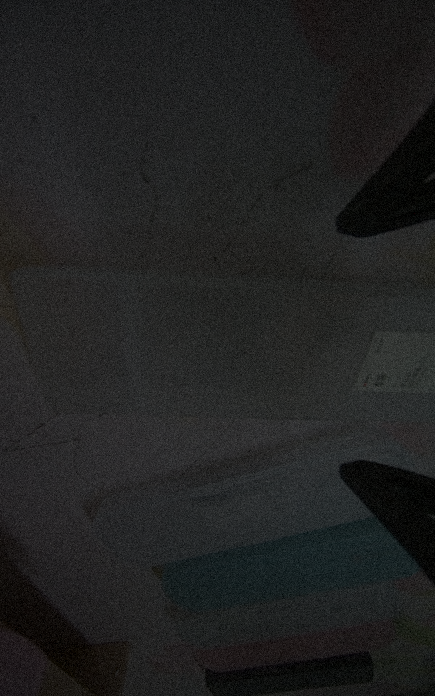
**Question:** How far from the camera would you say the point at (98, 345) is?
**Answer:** 13.3 cm

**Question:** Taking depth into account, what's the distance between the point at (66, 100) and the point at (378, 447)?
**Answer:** 23.2 cm

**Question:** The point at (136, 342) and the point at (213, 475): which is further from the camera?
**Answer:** the point at (213, 475)

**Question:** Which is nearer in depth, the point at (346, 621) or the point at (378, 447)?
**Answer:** the point at (378, 447)

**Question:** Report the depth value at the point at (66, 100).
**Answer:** 9.3 cm

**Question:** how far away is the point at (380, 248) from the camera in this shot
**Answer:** 11.9 cm

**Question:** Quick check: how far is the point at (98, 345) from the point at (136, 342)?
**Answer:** 2.1 cm

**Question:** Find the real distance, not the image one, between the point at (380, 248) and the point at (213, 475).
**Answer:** 16.8 cm

